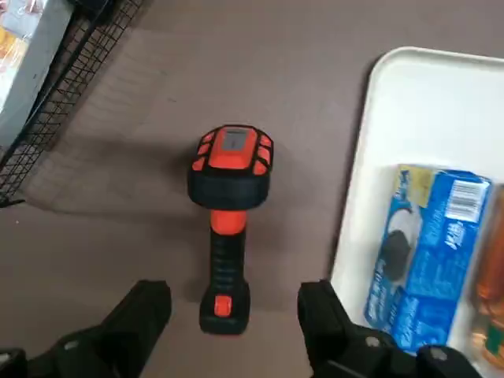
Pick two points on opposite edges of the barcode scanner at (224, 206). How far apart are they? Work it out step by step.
Real size ≈ 19.6 cm
Opposite edges: (205, 331), (237, 125)
Apparent size = √((237 − 205)² + (331 − 125)²) = 208 px
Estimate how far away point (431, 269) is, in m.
0.274
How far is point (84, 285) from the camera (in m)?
0.356
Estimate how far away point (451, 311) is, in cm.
27.8
